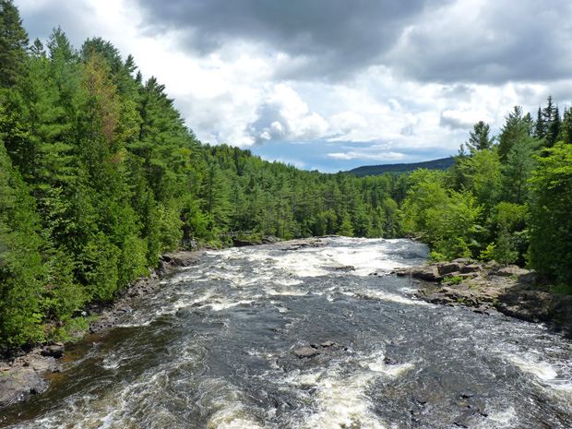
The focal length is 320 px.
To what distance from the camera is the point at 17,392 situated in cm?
1179

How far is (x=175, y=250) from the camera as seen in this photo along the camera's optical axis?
4497 centimetres

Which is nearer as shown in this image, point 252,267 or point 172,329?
point 172,329

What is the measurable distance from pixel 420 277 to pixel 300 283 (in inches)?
470

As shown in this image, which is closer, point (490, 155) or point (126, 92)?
point (126, 92)

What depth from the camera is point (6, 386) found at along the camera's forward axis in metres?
11.8

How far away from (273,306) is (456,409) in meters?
13.4

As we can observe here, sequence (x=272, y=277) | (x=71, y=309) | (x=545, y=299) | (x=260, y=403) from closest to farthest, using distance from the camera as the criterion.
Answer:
1. (x=260, y=403)
2. (x=71, y=309)
3. (x=545, y=299)
4. (x=272, y=277)

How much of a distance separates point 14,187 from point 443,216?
45.3 metres

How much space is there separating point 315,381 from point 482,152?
56124 mm

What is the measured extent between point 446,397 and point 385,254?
124 feet

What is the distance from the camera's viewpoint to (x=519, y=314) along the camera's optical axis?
65.3 ft

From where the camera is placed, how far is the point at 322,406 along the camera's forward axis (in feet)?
36.7

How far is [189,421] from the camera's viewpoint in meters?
10.5

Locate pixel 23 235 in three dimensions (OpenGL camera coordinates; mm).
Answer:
(-11795, -954, -14359)

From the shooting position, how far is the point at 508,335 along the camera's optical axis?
56.8 feet

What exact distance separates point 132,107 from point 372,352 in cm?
3159

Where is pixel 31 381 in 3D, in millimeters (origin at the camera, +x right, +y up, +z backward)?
(-9925, -6520, -12477)

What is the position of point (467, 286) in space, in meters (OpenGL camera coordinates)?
(14.49, -5.75, -25.53)

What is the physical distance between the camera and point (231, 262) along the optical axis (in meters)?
40.5

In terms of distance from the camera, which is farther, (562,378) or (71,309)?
(71,309)

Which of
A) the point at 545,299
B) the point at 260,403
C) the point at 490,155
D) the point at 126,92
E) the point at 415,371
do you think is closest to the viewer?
the point at 260,403

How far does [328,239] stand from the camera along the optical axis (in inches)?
2950
